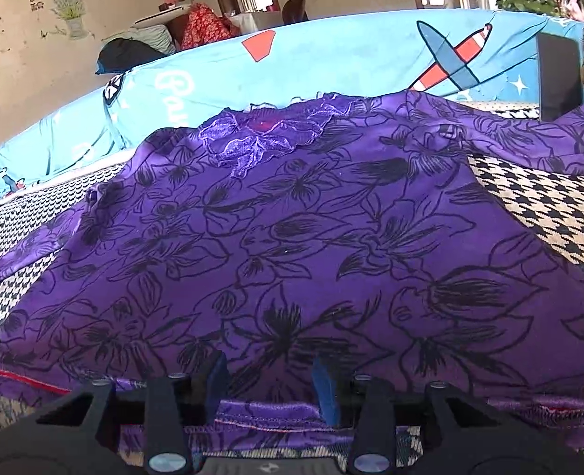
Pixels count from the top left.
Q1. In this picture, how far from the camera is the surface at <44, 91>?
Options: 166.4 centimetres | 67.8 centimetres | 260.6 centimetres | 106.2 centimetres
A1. 166.4 centimetres

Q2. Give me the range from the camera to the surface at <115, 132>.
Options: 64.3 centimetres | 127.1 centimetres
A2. 64.3 centimetres

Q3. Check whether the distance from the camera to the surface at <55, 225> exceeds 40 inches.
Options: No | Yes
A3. No

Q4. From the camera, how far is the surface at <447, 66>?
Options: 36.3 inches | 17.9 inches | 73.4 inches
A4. 17.9 inches

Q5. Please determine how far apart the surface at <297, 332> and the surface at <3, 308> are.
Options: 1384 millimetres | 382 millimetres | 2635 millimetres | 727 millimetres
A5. 382 millimetres

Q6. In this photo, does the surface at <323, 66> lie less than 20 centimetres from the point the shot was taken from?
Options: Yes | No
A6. No

